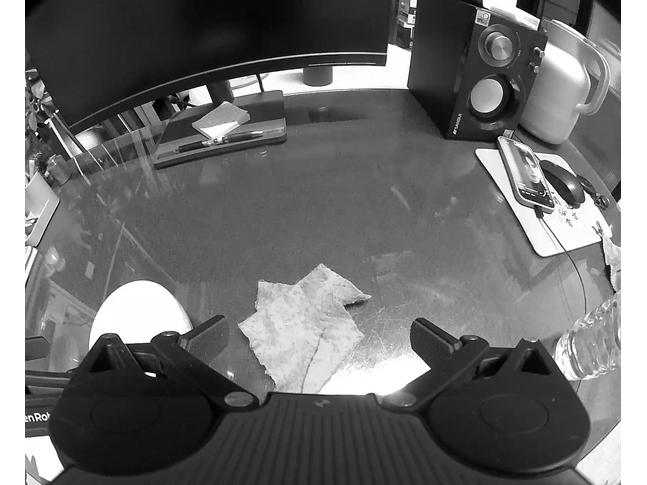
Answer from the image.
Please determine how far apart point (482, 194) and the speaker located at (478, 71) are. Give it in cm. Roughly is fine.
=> 18 centimeters
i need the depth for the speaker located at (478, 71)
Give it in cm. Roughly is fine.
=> 28 centimeters
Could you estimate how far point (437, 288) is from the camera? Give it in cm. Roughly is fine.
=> 26 centimeters
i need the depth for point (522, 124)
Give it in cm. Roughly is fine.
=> 41 centimeters
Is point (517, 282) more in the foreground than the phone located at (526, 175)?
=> Yes
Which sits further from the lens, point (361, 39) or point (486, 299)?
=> Point (361, 39)
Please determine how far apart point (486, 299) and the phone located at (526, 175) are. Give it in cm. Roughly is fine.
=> 23 centimeters
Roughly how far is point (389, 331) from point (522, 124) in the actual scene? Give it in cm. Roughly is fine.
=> 53 centimeters
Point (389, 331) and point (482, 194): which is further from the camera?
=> Point (482, 194)
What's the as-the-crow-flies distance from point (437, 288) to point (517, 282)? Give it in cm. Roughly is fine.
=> 11 centimeters
